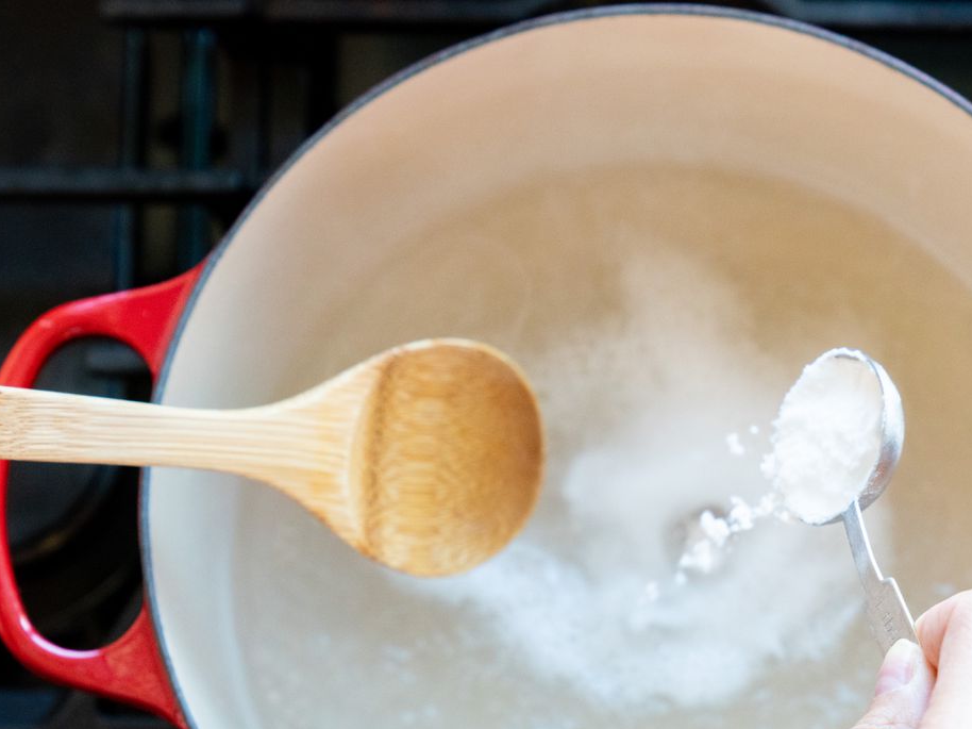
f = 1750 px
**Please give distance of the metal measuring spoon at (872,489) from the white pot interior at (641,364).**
10.2 cm

